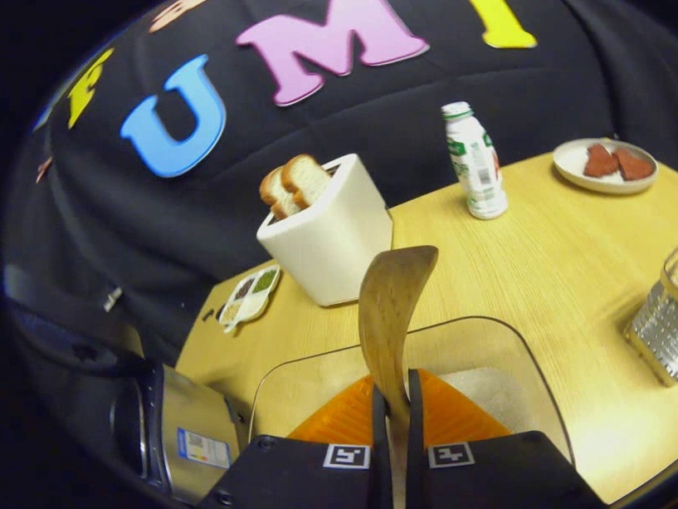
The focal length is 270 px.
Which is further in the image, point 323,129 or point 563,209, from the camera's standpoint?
point 323,129

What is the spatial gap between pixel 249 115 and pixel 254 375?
599 millimetres

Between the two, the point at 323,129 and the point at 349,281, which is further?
the point at 323,129

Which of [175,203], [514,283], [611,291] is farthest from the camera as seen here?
[175,203]

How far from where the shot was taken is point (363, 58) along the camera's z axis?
1.412ft

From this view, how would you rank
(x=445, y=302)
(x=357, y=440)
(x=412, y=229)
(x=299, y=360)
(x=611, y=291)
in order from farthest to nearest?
(x=412, y=229), (x=299, y=360), (x=445, y=302), (x=611, y=291), (x=357, y=440)

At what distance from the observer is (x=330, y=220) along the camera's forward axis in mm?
306

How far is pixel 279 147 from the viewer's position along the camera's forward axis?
0.573 metres

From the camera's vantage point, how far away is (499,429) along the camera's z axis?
64mm

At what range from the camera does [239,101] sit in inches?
19.58

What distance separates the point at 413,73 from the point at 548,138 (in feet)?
1.316

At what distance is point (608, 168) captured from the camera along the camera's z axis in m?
0.240

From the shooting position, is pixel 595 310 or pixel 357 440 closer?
pixel 357 440

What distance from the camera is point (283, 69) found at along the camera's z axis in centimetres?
45.2

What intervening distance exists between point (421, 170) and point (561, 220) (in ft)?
1.236

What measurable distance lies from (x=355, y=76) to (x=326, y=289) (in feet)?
1.646

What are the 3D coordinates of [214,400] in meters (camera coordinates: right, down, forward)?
(-0.185, 0.220, 0.285)

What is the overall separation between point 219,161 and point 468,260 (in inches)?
24.04

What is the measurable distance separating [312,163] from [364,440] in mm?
382

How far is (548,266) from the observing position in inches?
9.35

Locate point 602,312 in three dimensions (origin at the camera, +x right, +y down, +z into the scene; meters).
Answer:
(0.247, 0.066, 0.155)

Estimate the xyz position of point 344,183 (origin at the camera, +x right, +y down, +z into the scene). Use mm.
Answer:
(5, -106, 343)

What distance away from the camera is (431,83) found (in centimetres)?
45.1
